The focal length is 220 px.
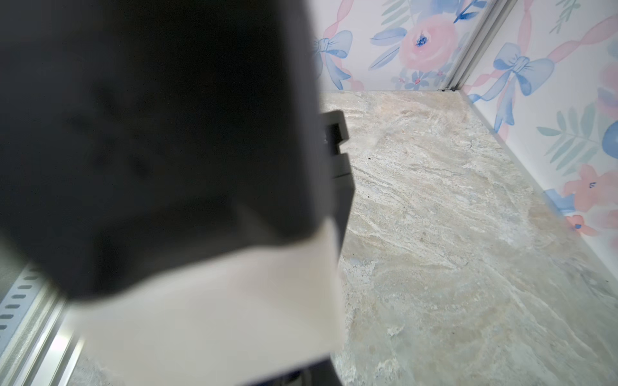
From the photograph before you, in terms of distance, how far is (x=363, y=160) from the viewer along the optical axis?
1.446 ft

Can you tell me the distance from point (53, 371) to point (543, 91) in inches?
34.41

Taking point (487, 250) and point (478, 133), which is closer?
point (487, 250)

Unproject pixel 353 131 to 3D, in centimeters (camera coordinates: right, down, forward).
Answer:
(13.1, -13.0, 48.9)

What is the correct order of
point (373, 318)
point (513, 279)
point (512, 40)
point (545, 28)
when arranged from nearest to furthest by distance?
1. point (373, 318)
2. point (513, 279)
3. point (545, 28)
4. point (512, 40)

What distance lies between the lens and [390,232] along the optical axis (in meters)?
0.353

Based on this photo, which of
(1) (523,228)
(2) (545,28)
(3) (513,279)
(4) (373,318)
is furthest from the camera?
(2) (545,28)

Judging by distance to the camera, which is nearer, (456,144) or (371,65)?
(456,144)

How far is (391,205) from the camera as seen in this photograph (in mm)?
382

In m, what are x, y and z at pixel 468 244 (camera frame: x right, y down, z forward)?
(0.275, 0.077, 0.344)

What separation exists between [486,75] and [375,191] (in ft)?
1.498

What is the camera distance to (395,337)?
0.896ft

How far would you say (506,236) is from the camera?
13.94 inches

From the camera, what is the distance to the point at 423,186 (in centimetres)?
40.8

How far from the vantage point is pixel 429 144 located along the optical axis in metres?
0.471

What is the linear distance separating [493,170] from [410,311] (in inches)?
13.42

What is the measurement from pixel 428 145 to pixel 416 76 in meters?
0.273

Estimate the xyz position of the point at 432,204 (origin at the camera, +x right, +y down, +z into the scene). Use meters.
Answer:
(0.244, 0.019, 0.385)

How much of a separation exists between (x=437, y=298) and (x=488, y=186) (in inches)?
9.87

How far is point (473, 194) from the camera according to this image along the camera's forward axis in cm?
40.0

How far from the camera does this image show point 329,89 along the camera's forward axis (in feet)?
2.108

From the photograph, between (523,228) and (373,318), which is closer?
(373,318)

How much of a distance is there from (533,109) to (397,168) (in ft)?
1.005
